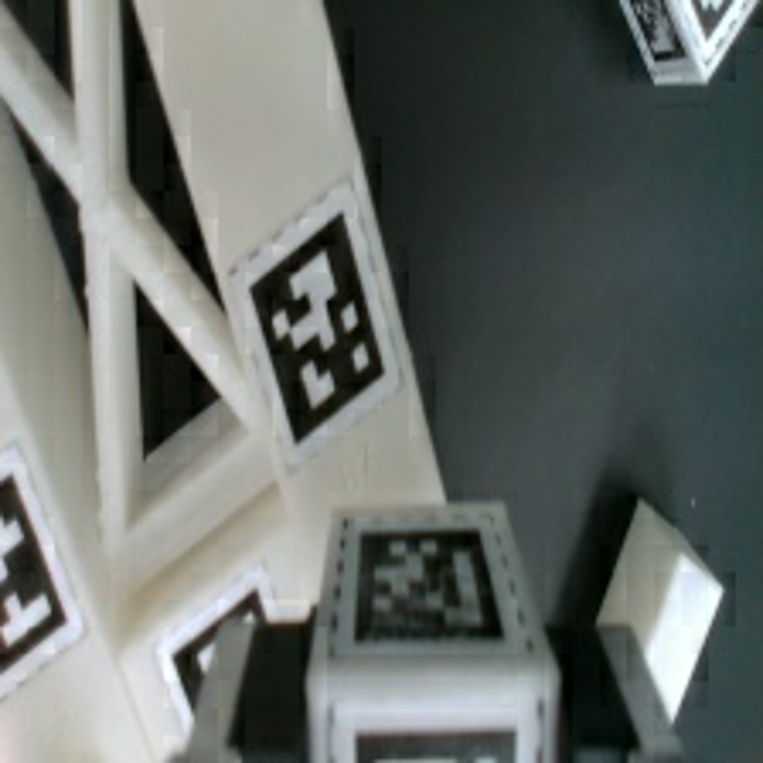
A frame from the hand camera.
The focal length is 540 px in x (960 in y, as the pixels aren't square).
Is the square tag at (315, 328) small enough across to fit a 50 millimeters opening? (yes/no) yes
